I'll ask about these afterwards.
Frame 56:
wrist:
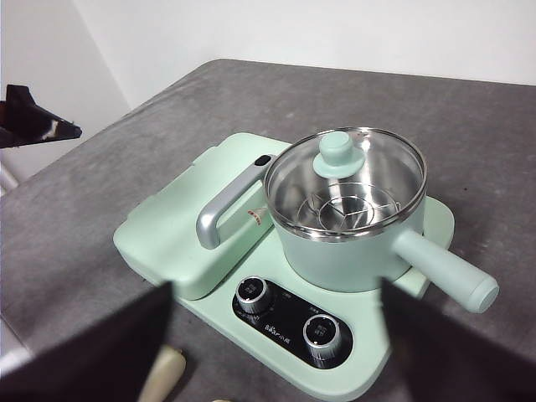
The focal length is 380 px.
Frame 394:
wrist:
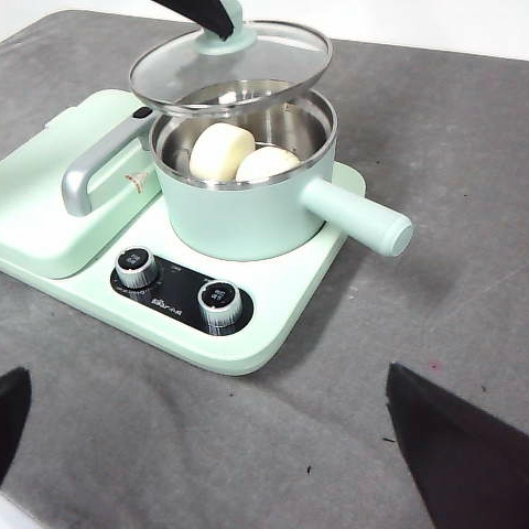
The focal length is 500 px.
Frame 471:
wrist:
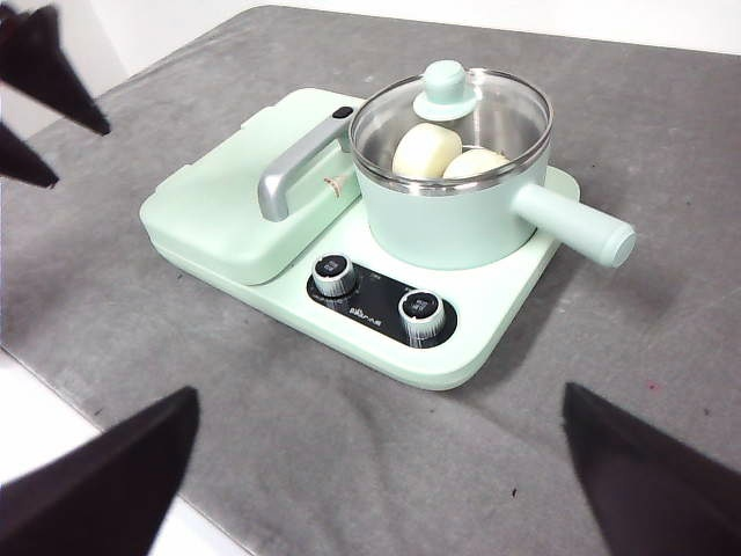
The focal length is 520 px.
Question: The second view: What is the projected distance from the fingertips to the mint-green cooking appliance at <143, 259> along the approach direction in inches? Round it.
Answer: 11

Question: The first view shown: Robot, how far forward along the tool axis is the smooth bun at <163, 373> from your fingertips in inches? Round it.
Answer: 8

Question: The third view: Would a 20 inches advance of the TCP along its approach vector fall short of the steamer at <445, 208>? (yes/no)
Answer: no

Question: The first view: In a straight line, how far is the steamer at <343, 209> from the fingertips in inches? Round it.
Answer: 11

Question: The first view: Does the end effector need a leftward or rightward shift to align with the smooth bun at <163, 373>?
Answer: left

